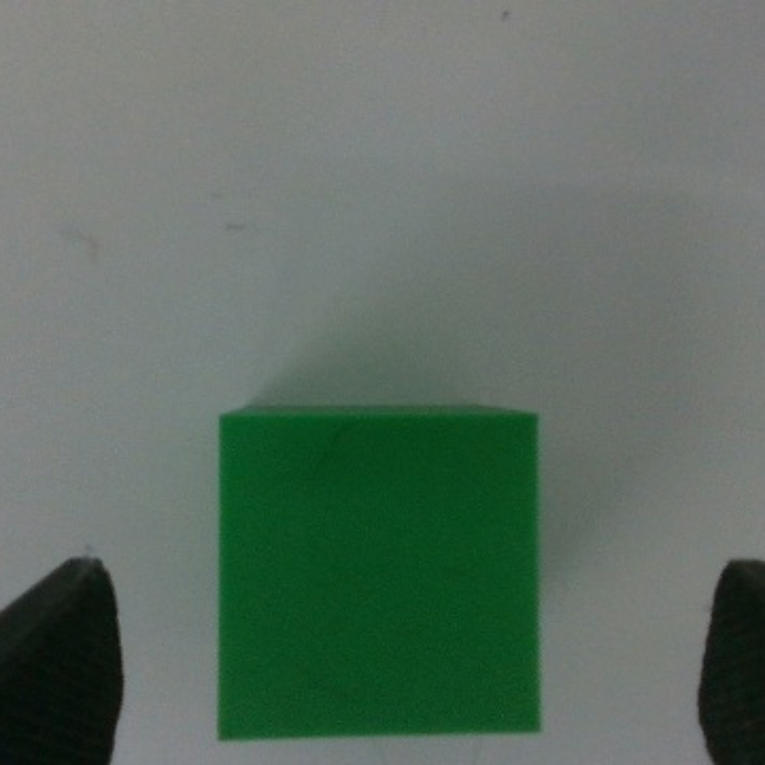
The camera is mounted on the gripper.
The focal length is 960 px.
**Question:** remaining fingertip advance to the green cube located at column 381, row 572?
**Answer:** Close to 26 millimeters.

